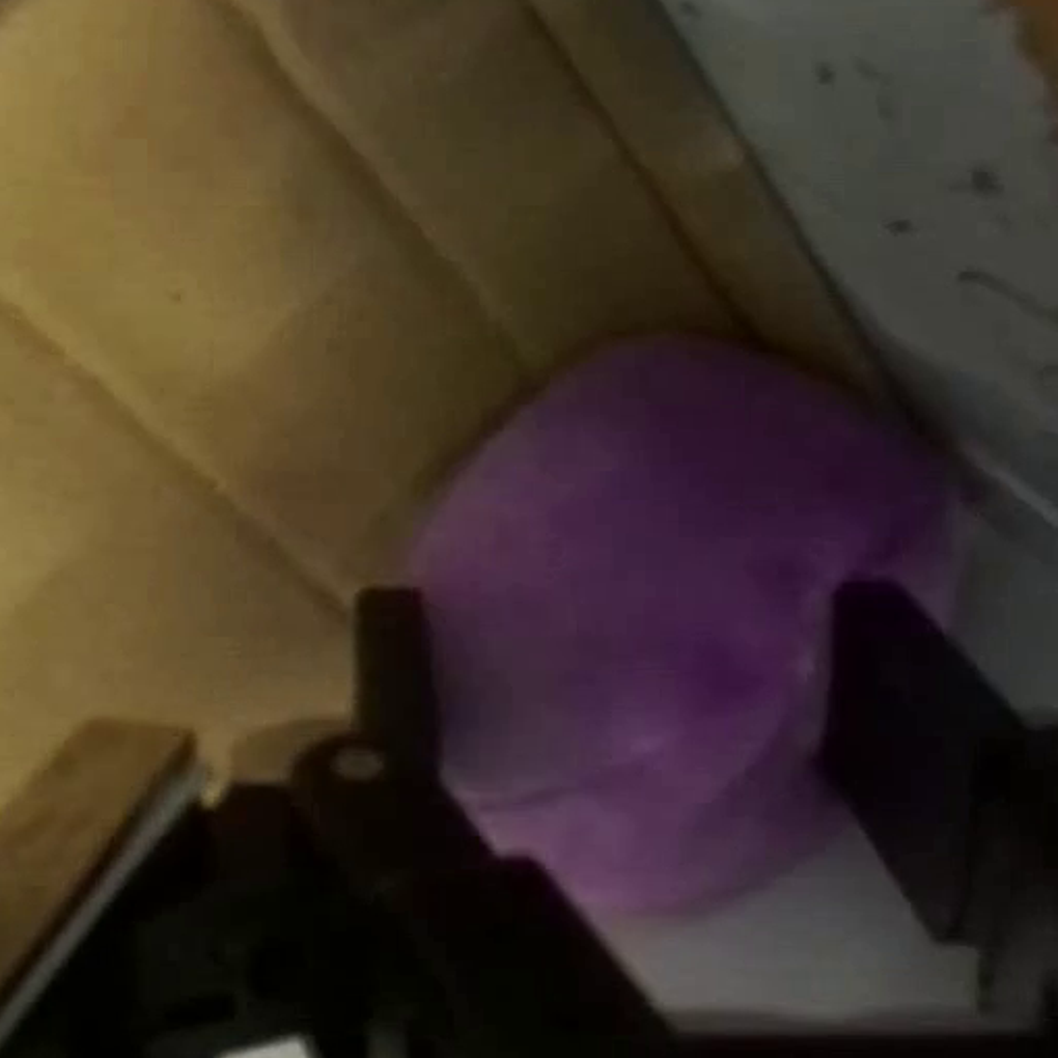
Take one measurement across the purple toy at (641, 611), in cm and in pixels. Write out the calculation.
Actual size ~ 4.9 cm
Edges: (435, 496), (826, 715)
Apparent size = sqrt((826 - 435)**2 + (715 - 496)**2) = 448 px
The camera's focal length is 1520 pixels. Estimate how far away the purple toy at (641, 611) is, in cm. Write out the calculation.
Distance = focal length * actual size / apparent size = 1520 * 4.9 / 448 = 16.6 cm
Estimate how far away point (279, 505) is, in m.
0.186
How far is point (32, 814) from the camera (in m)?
0.115
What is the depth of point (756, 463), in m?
0.165
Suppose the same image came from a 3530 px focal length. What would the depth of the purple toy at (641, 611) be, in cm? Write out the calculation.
Distance = focal length * actual size / apparent size = 3530 * 4.9 / 448 = 38.6 cm
